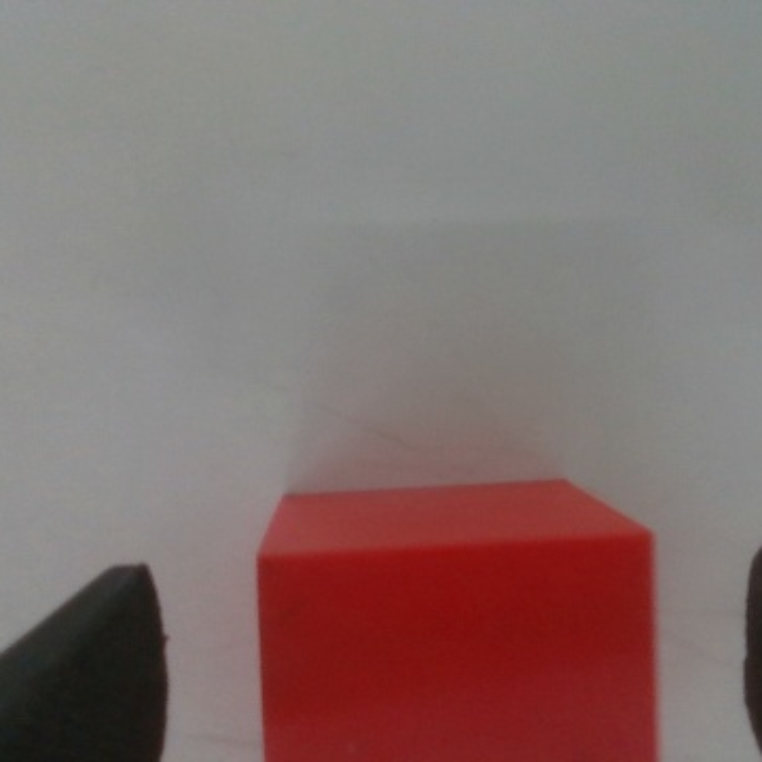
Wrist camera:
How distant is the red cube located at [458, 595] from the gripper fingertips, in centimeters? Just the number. 0.4
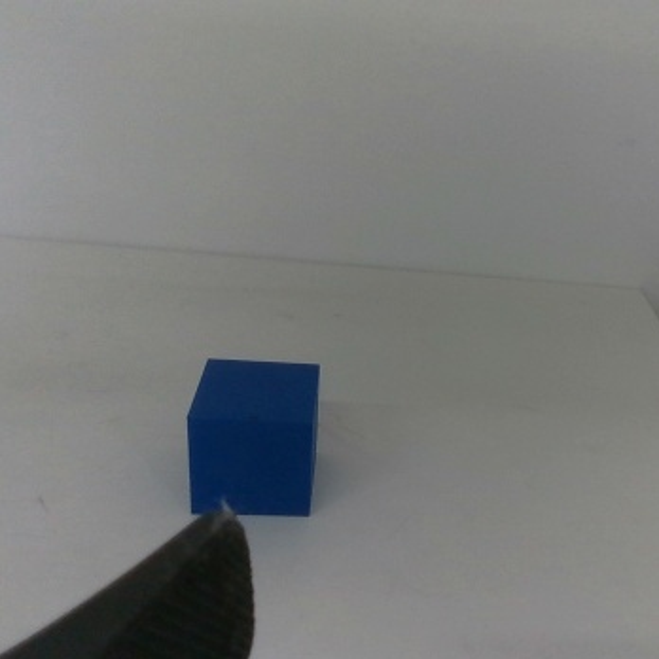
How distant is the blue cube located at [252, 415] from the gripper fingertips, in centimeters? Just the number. 26.3
